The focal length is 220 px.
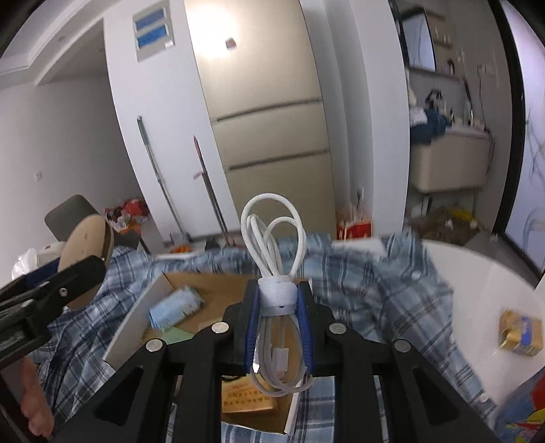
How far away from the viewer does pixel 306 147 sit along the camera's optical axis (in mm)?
963

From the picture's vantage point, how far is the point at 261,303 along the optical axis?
10.8 cm

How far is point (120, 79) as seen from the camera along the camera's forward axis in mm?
1121

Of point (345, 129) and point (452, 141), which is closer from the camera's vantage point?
point (452, 141)

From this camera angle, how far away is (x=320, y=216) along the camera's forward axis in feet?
3.745

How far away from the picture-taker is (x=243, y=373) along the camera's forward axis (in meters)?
0.062

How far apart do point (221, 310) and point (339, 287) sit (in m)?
0.166

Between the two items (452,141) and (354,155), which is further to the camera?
(354,155)

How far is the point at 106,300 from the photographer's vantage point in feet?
0.986

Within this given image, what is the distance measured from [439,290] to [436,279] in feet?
0.050

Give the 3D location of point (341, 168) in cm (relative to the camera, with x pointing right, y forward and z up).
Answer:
(51.5, 153.3, 39.9)

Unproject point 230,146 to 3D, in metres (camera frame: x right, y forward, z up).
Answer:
(-0.197, 0.970, 0.352)

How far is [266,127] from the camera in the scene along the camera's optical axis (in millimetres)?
920

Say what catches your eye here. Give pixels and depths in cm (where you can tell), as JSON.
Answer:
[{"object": "coiled white cable", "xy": [273, 243]}, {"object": "gold packet", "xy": [522, 333]}, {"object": "white round table", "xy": [488, 289]}, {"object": "blue tissue pack", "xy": [175, 306], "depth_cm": 26.6}]

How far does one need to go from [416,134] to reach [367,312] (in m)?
1.160

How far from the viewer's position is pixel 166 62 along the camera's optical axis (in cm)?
110.5

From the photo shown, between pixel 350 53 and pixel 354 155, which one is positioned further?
pixel 354 155

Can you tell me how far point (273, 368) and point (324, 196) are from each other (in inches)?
40.69
